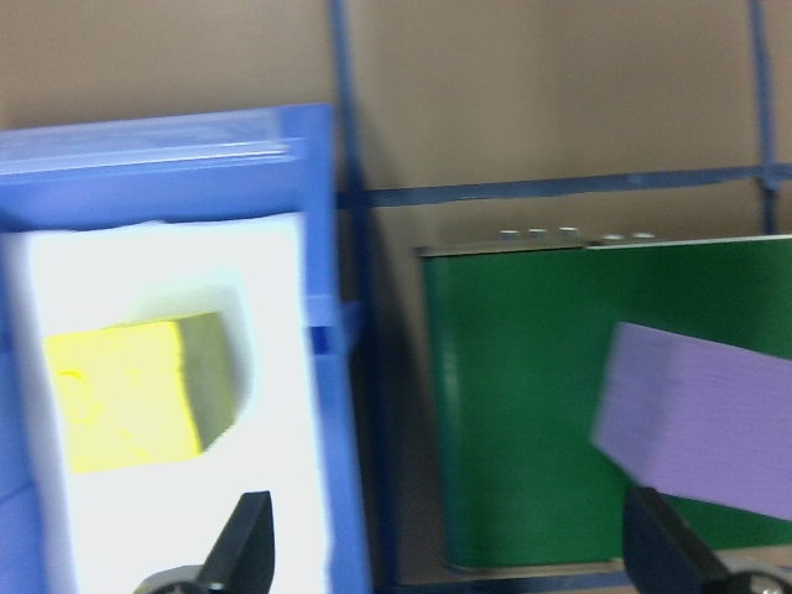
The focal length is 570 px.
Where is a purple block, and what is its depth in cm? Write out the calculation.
Position in the image: (694, 420)
Endpoints: (687, 496), (720, 344)
Size in the image = √((720 - 687)² + (496 - 344)²) = 156 px
Actual size ≈ 6.8 cm
Depth = focal length · actual size / size in the image = 570 · 6.8 / 156 = 24.8 cm
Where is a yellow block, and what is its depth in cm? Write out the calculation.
Position in the image: (144, 390)
Endpoints: (60, 406), (232, 380)
Size in the image = √((232 - 60)² + (406 - 380)²) = 174 px
Actual size ≈ 8.0 cm
Depth = focal length · actual size / size in the image = 570 · 8.0 / 174 = 26.2 cm
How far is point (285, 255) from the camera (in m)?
0.30
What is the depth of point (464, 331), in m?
0.27
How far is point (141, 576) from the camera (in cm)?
31.2
